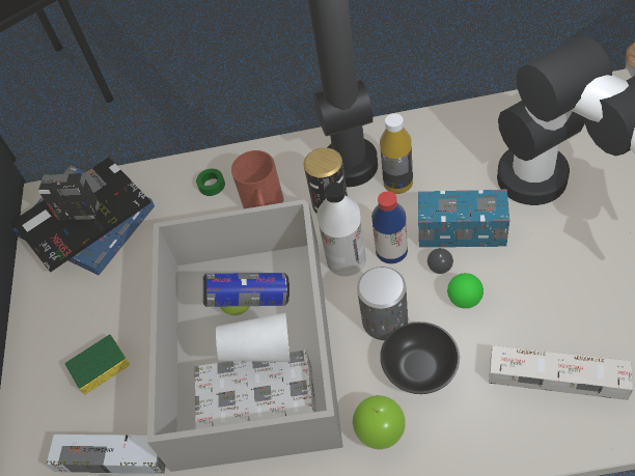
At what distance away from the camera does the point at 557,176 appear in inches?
53.01

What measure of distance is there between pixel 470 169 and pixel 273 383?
1.816ft

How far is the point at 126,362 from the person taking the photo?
1263mm

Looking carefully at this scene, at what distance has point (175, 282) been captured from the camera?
1.34 metres

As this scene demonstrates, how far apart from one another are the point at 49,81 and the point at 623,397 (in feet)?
7.45

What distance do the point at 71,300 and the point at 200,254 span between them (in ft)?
0.80

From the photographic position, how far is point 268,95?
2.57 meters

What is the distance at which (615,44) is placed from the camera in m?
2.50

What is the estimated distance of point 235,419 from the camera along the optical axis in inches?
44.52

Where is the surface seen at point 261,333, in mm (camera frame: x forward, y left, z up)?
(1125, 80, -138)

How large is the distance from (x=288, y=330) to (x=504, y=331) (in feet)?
1.13

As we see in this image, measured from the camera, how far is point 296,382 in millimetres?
1153

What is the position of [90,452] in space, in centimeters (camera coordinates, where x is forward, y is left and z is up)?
(115.9, 33.9, -32.1)

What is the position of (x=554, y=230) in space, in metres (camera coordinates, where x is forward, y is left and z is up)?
(1.325, -0.401, 0.012)

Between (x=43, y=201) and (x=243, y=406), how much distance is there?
609 mm

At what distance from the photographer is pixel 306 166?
1.32 metres

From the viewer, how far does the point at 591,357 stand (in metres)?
1.15
